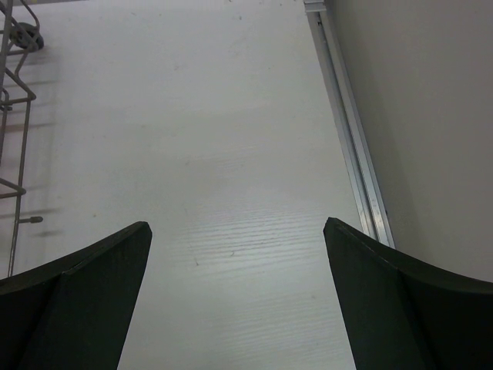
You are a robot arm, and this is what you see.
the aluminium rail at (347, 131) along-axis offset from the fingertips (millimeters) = 211
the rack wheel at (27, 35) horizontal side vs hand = left
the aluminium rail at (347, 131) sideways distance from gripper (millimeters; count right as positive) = +128
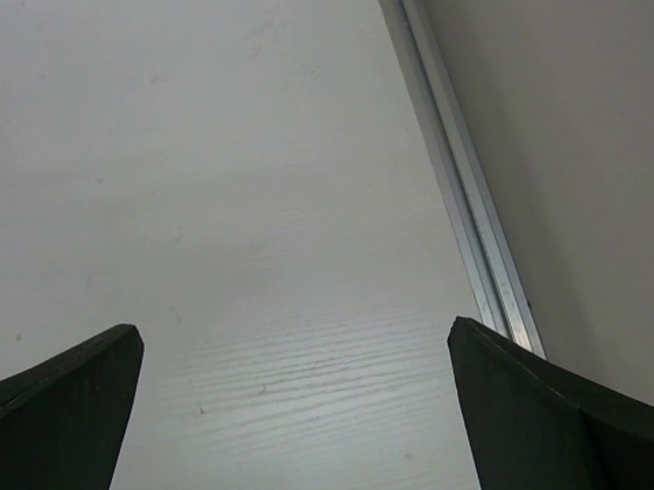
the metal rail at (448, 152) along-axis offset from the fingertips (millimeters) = 236
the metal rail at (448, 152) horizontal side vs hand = right
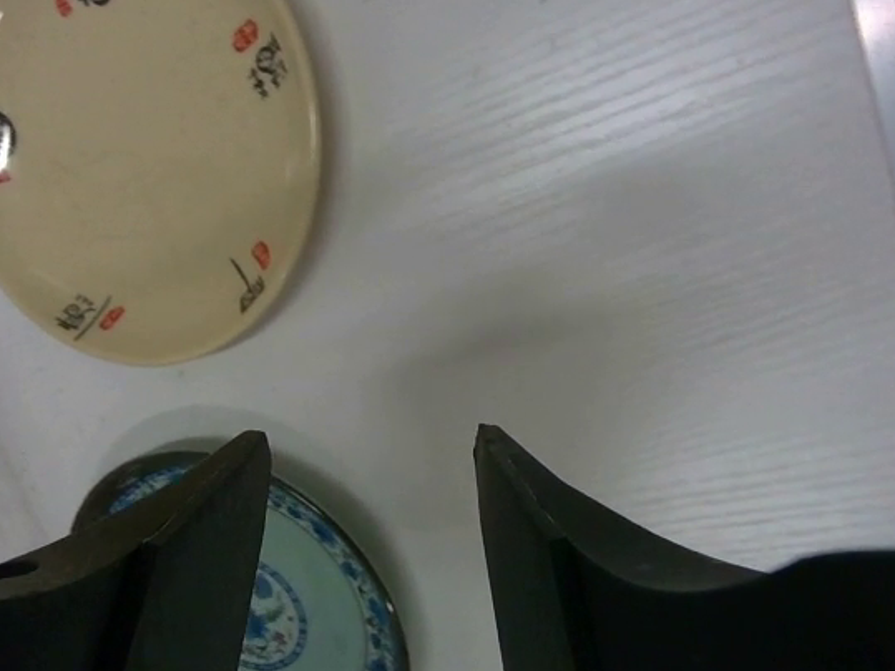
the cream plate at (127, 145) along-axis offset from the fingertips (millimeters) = 122
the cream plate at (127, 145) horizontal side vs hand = left
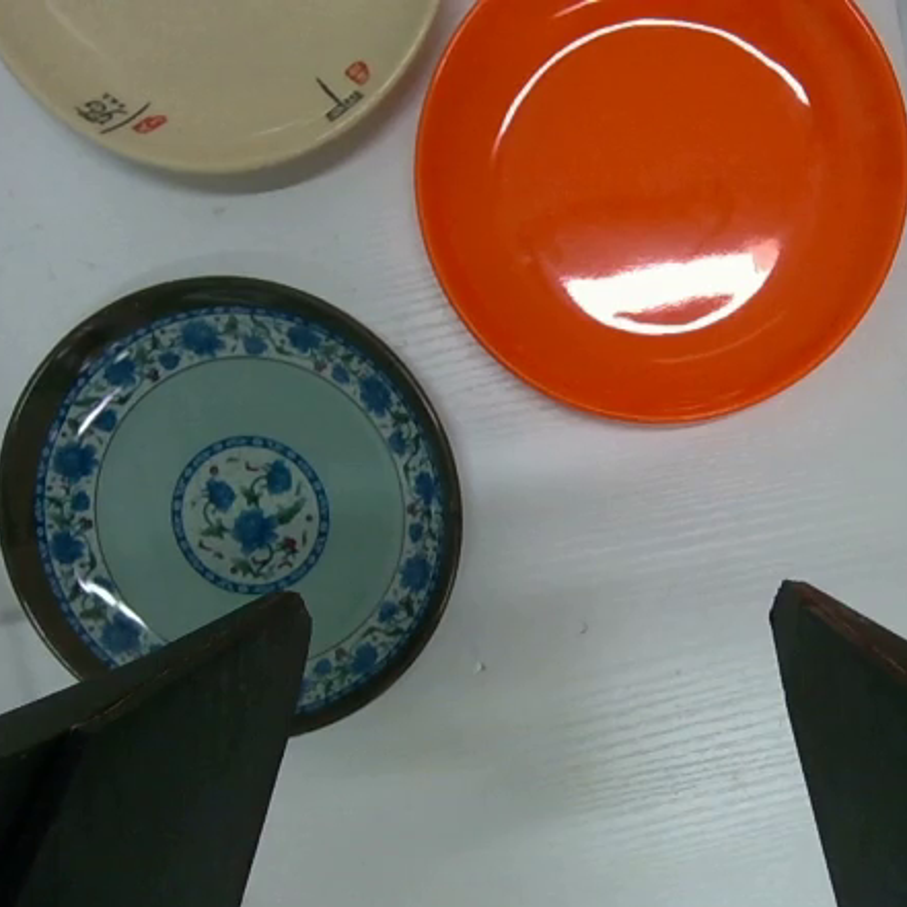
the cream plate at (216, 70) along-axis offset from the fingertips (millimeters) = 190
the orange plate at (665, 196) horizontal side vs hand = right
